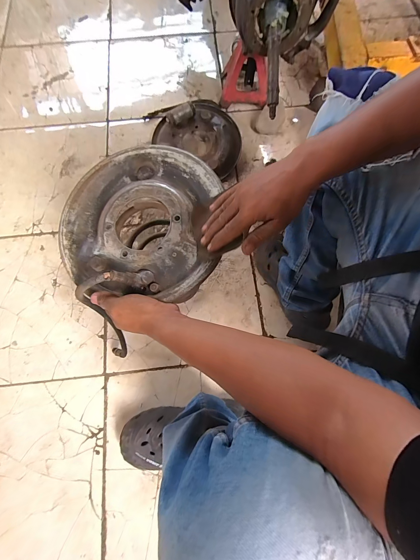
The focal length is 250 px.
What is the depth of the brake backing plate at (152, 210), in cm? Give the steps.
Opposite edges: (61, 257), (220, 257)
Actual size ≈ 25.3 cm
Size in pixels = 220 - 61 = 159 px
Distance from the camera = focal length · actual size / size in pixels = 250 · 25.3 / 159 = 39.8 cm
